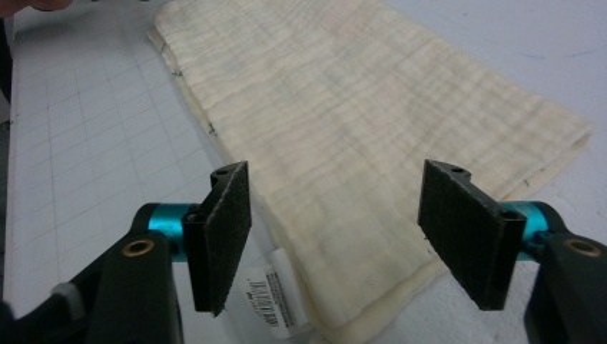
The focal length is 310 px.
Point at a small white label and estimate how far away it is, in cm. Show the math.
Location: (268, 283)
Edges: (252, 306), (297, 288)
Span in the image = √((297 − 252)² + (306 − 288)²) = 48 px
Actual span ≈ 2.0 cm
Depth = focal length × actual span ÷ span in the image = 310 × 2.0 ÷ 48 = 12.9 cm
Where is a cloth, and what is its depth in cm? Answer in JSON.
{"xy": [334, 96], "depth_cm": 18.8}
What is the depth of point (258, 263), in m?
0.137
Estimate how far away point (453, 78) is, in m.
0.180
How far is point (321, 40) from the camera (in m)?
0.221
